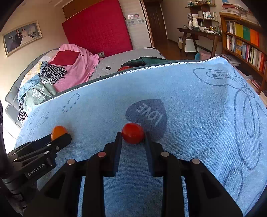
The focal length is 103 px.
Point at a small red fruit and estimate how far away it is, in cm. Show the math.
Pixel: (133, 133)
Edge pixels: (128, 143), (137, 124)
Size in the image = sqrt((137 - 128)**2 + (143 - 124)**2) = 21 px
True size ~ 2.5 cm
Depth = focal length * true size / size in the image = 103 * 2.5 / 21 = 12.3 cm
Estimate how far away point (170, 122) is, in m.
0.13
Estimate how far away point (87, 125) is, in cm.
17.0
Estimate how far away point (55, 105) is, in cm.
26.0
